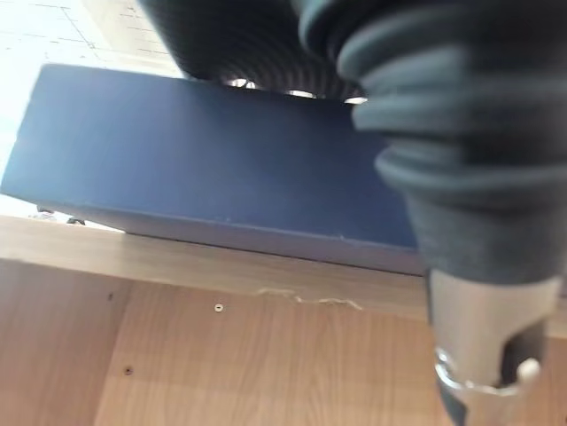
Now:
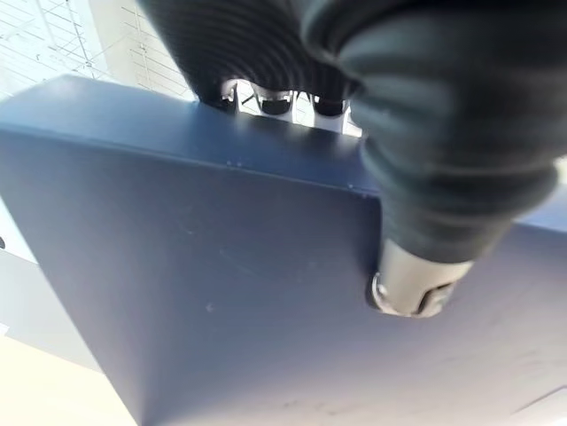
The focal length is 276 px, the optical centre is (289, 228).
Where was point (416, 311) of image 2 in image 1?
on the gripper
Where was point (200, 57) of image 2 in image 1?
on the gripper
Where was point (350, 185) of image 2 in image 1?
moved
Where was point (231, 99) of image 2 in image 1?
on the gripper
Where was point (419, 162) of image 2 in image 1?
on the gripper
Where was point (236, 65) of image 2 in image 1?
on the gripper
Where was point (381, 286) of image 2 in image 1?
on the gripper
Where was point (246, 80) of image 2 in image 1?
on the gripper
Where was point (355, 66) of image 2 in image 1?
on the gripper
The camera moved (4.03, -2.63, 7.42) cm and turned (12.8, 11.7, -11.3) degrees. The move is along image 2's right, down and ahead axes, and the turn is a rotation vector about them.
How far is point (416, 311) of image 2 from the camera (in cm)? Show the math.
Same point in image 1: it moves with the camera, so can't triangulate
Depth ≈ 9.2 cm
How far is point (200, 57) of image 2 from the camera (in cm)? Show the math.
Same point in image 1: it moves with the camera, so can't triangulate
Depth ≈ 8.2 cm
